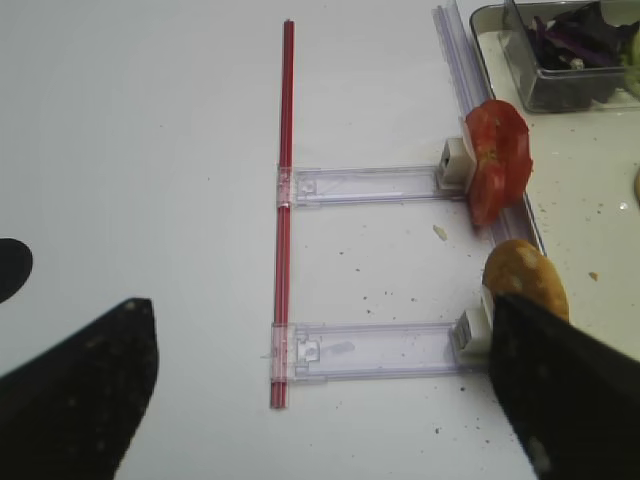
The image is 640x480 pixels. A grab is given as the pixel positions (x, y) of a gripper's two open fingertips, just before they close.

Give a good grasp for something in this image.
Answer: [[424, 161], [541, 172]]

